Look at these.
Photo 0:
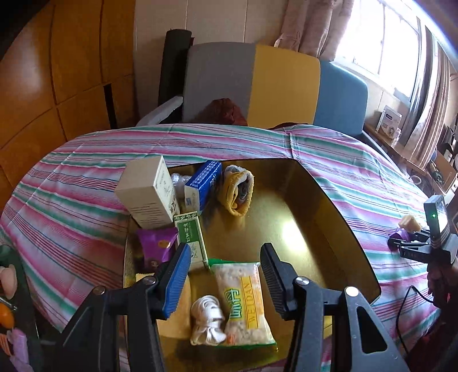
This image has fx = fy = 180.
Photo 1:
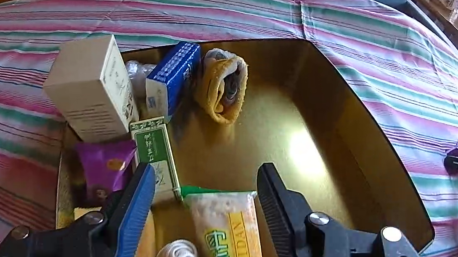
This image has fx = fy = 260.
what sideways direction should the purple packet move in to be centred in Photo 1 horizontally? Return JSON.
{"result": "right"}

